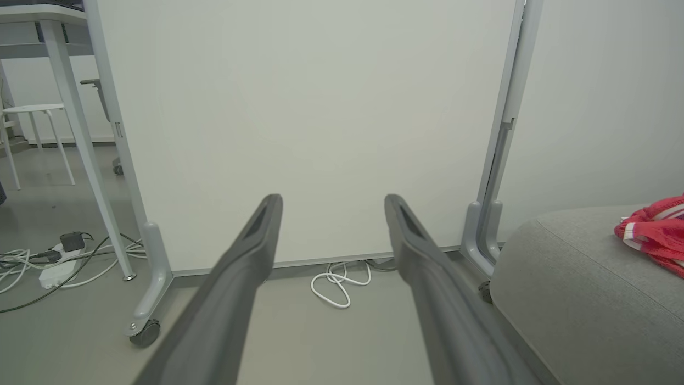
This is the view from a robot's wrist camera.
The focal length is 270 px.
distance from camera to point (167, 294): 0.80m
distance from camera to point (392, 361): 0.63m
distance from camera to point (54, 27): 0.62m
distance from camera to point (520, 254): 0.56m
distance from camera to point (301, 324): 0.72m
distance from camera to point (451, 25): 0.63m
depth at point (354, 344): 0.67m
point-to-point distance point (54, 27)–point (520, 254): 1.24m
